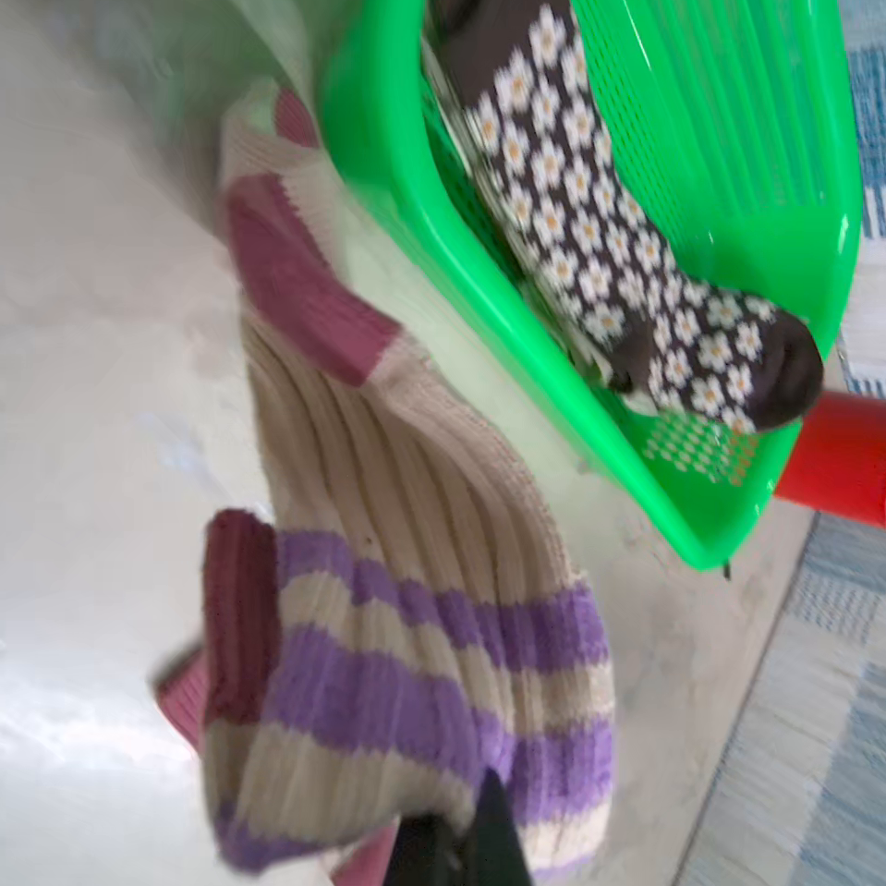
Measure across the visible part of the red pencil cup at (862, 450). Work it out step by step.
Real span ≈ 9.8 cm
Endpoints: (844, 516), (877, 399)
Apparent span = √((877 − 844)² + (516 − 399)²) = 122 px
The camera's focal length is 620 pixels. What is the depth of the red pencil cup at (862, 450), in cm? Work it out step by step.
Depth = focal length × real span ÷ apparent span = 620 × 9.8 ÷ 122 = 49.8 cm
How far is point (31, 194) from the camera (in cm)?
18.9
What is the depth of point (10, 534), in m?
0.203
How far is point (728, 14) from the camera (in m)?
0.330
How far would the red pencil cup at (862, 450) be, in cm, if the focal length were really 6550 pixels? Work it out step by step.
Depth = focal length × real span ÷ apparent span = 6550 × 9.8 ÷ 122 = 526.1 cm
